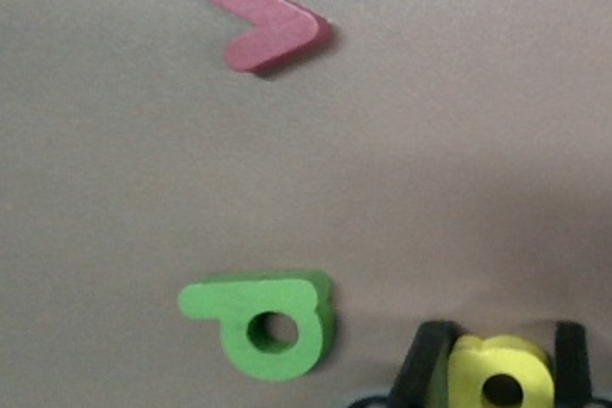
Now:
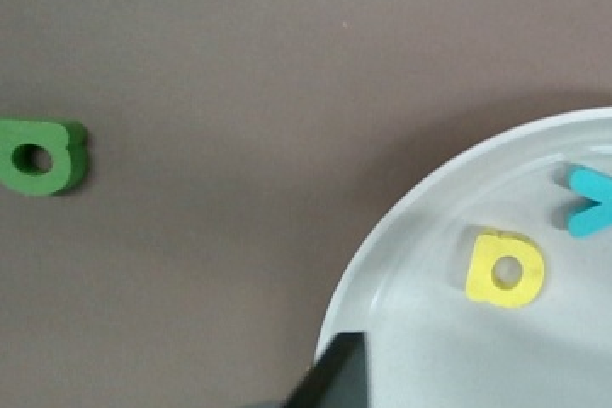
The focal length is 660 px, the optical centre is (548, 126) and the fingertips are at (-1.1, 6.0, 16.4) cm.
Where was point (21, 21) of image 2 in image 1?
[244, 144]
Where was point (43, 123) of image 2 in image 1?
[283, 280]
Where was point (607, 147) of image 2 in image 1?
out of view
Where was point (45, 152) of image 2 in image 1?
[288, 319]
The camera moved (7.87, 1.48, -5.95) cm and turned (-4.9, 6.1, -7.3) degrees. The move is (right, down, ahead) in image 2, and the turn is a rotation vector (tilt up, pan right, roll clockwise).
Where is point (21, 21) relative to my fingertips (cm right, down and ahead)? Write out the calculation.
In image 1: (244, 144)
Lens distortion: small
Without the rotation = (244, 144) rotated by (4.9, -6.1, 7.3) degrees = (157, 41)
Disparity in x = 157 - 21 = 136 px
Pixels from centre = 157 - 548 = -391 px
Depth = (focal length × move right - pixels from centre × move ahead) / disparity = (660 × 7.87 - (-391) × (-5.95)) / 136 = (5194.2 - 2326.45) / 136 = 2867.75 / 136 = 21.1 cm
Right of the camera ≈ -17.1 cm
Down from the camera ≈ -3.4 cm
From the fingertips = (right, down, depth) - fingertips = (-17.1, -3.4, 21.1) - (-1.1, 6.0, 16.4) = (-16.0, -9.4, 4.7) cm
Is that point where the fingertips would close? no
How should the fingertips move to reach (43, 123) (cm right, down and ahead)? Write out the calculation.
In image 1: (283, 280)
Lens distortion: small
Without the rotation = (283, 280) rotated by (4.9, -6.1, 7.3) degrees = (187, 187)
Disparity in x = 187 - 43 = 144 px
Pixels from centre = 187 - 548 = -361 px
Depth = (focal length × move right - pixels from centre × move ahead) / disparity = (660 × 7.87 - (-361) × (-5.95)) / 144 = (5194.2 - 2147.95) / 144 = 3046.25 / 144 = 21.2 cm
Right of the camera ≈ -16.5 cm
Down from the camera ≈ -0.1 cm
From the fingertips = (right, down, depth) - fingertips = (-16.5, -0.1, 21.2) - (-1.1, 6.0, 16.4) = (-15.4, -6.1, 4.8) cm
Is that point where the fingertips would close? no
